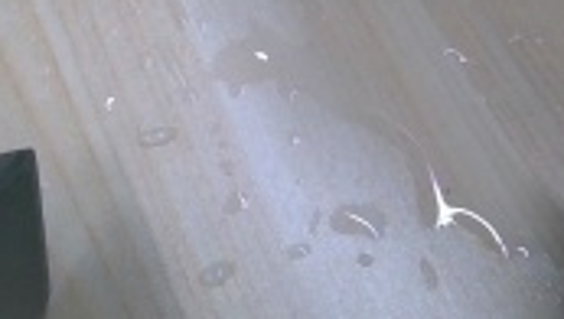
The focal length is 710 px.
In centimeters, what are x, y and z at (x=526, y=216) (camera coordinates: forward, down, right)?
(10.9, 0.9, 3.7)

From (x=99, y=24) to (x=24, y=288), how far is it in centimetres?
5.5

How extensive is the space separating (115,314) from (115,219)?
1.5cm

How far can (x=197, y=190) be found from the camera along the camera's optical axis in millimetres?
110

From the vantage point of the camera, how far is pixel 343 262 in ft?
0.34

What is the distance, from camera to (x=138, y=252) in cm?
10.5

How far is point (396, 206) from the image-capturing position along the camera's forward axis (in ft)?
0.36

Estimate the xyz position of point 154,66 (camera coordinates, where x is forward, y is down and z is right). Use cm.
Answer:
(12.1, -1.6, -2.2)

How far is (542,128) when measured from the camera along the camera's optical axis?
4.59 inches

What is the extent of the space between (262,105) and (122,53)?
26 millimetres

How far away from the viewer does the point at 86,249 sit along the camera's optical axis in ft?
0.34

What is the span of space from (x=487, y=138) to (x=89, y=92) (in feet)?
0.22

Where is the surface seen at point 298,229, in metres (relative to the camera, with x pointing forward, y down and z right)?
(0.107, 0.011, 0.002)

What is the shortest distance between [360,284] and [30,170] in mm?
49

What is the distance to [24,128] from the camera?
11.4 cm

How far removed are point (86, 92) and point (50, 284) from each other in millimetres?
33

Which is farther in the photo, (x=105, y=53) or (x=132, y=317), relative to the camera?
(x=105, y=53)

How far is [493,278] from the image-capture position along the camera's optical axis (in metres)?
0.10

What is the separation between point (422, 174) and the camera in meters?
0.11
